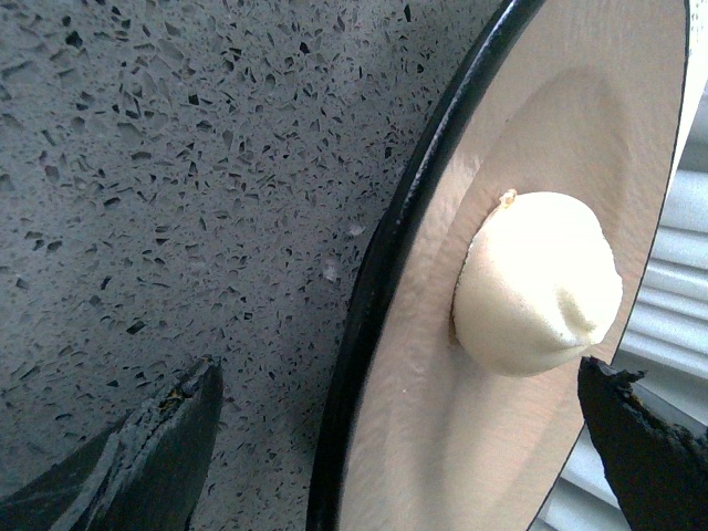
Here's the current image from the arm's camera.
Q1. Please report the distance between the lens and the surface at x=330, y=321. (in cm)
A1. 13.0 centimetres

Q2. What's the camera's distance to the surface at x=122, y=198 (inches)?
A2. 3.1 inches

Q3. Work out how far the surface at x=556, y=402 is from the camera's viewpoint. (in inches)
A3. 8.4 inches

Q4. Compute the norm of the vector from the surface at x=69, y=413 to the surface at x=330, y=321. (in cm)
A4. 6.8 centimetres

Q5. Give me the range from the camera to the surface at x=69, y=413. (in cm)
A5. 8.1 centimetres

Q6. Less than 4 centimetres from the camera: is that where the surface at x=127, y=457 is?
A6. no

